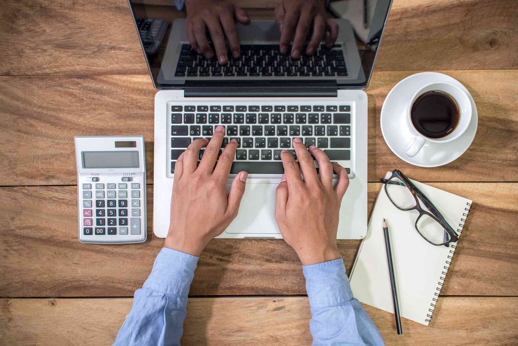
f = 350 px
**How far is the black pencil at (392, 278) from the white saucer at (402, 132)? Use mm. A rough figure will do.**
Approximately 219 mm.

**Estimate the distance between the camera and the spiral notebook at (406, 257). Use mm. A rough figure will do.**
I'd estimate 535 mm.

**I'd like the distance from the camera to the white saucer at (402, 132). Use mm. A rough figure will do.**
Close to 521 mm.

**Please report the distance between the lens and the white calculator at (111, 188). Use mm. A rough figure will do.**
525 mm, roughly.

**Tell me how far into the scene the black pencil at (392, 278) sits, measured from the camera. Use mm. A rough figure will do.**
Roughly 527 mm from the viewpoint.

